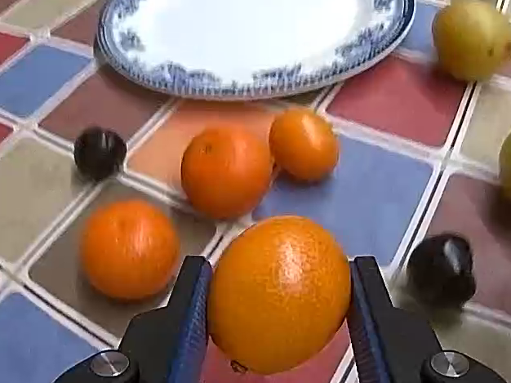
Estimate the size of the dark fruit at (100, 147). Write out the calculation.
Real size ≈ 2.6 cm
Edge pixels: (92, 180), (105, 129)
Size in the image = √((105 − 92)² + (180 − 129)²) = 53 px
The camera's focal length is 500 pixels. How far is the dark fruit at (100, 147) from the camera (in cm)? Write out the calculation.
Distance from the camera = focal length × real size / size in the image = 500 × 2.6 / 53 = 24.5 cm
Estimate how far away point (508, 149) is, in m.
0.20
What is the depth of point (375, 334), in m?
0.09
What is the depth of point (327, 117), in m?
0.27
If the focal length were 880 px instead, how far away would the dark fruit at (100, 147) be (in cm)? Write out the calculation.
Distance from the camera = focal length × real size / size in the image = 880 × 2.6 / 53 = 43.2 cm
